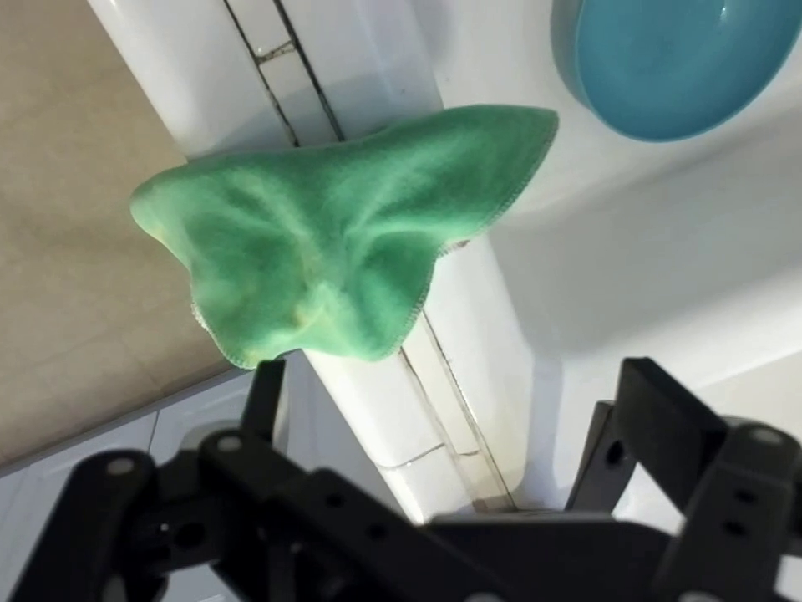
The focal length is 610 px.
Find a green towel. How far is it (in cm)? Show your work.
Location: (309, 231)
Edge pixels: (340, 143), (383, 357)
Size in pixels = √((383 - 340)² + (357 - 143)²) = 218 px
Actual size ≈ 7.8 cm
Depth = focal length · actual size / size in pixels = 610 · 7.8 / 218 = 21.8 cm
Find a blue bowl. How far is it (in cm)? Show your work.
Location: (666, 61)
Edge pixels: (560, 70), (777, 70)
Size in pixels = 777 - 560 = 217 px
Actual size ≈ 13.2 cm
Depth = focal length · actual size / size in pixels = 610 · 13.2 / 217 = 37.1 cm
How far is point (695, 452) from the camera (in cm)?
12.7
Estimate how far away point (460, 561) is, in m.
0.08
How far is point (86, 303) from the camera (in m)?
1.27
